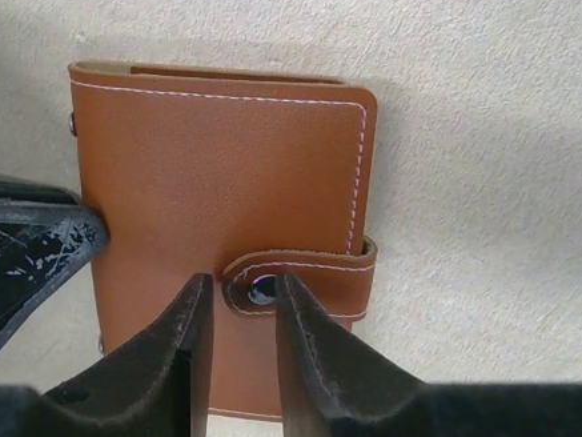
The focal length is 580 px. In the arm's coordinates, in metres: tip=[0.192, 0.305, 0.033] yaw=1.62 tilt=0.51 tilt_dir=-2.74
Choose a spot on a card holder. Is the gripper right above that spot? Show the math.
Card holder: at (220, 176)
Going straight down, the gripper lands at: (247, 273)
Error right in the picture ~ -0.008 m
Error up in the picture ~ 0.026 m
Picture right, in the arm's axes = (cos(yaw), sin(yaw)) = (cos(1.62), sin(1.62)) = (-0.049, 0.999)
Picture up, in the arm's axes = (-sin(yaw), cos(yaw)) = (-0.999, -0.049)
Move = error right * picture right + error up * picture up = -0.008 * (-0.049, 0.999) + 0.026 * (-0.999, -0.049) = (-0.026, -0.009) m
Target = tip + move = (0.192, 0.305) + (-0.026, -0.009) = (0.166, 0.296) m
Distance to move = sqrt((-0.026)**2 + (-0.009)**2) = 0.028 m
Lined up (within 0.02 m)? 0.028 >= 0.02, so no
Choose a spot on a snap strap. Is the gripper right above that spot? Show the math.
Snap strap: at (326, 276)
Going straight down, the gripper lands at: (247, 273)
Error right in the picture ~ 0.021 m
Error up in the picture ~ 0.000 m
Picture right, in the arm's axes = (cos(yaw), sin(yaw)) = (cos(1.62), sin(1.62)) = (-0.049, 0.999)
Picture up, in the arm's axes = (-sin(yaw), cos(yaw)) = (-0.999, -0.049)
Move = error right * picture right + error up * picture up = 0.021 * (-0.049, 0.999) + 0.000 * (-0.999, -0.049) = (-0.001, 0.021) m
Target = tip + move = (0.192, 0.305) + (-0.001, 0.021) = (0.191, 0.326) m
Distance to move = sqrt((-0.001)**2 + 0.021**2) = 0.021 m
Lined up (within 0.02 m)? 0.021 >= 0.02, so no
